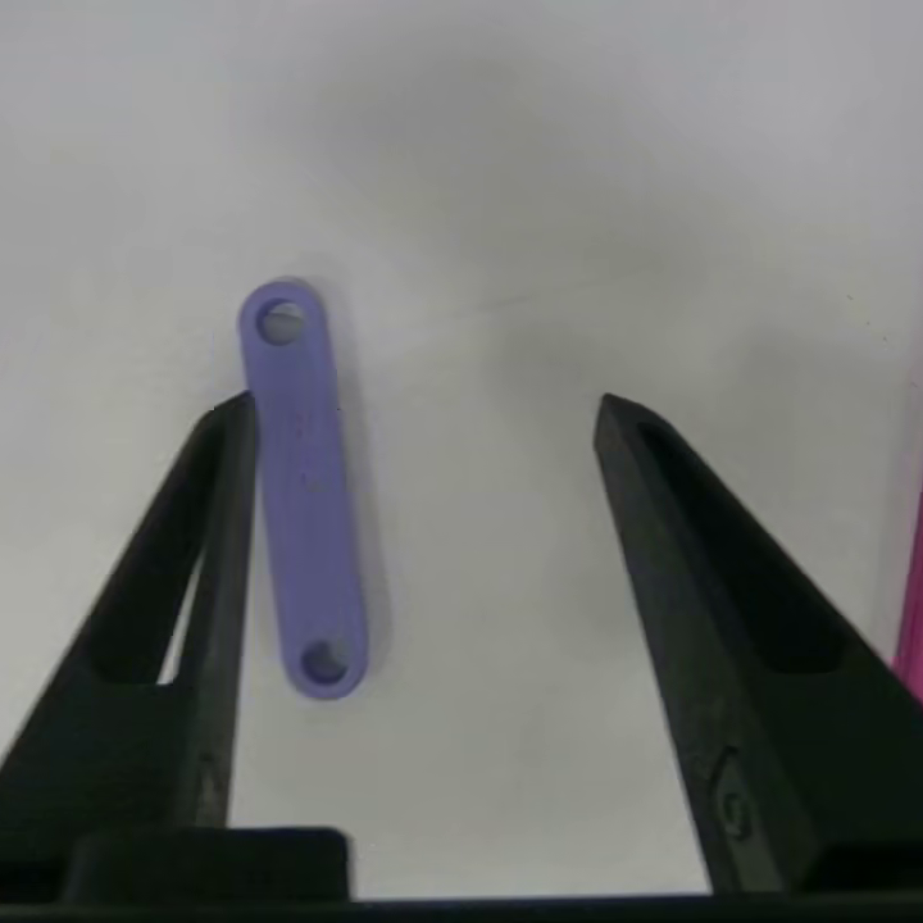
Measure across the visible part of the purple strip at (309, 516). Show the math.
Physical span: about 8.7 cm
Opposite edges: (278, 281), (333, 697)
Span in the image = sqrt((333 - 278)^2 + (697 - 281)^2) = 420 px
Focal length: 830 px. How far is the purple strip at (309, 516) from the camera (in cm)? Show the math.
Depth = focal length * physical span / span in the image = 830 * 8.7 / 420 = 17.2 cm
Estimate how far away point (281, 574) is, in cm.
17.2
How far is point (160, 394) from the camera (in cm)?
18.2
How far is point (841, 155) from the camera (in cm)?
17.4
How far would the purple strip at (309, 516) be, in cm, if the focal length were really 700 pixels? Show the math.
Depth = focal length * physical span / span in the image = 700 * 8.7 / 420 = 14.5 cm
